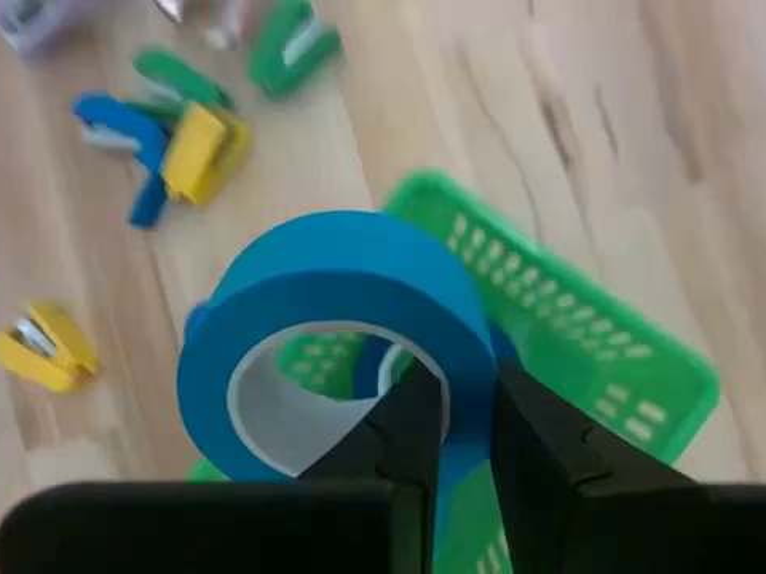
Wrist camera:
Was the camera aimed too far right to have the yellow stapler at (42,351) centred?
yes
Was the camera aimed too far right to have the yellow stapler centred?
yes
If the lens is focused on the yellow stapler, should I tell the photographer to turn the focus nearer or farther to sharpen the blue tape roll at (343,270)?
nearer
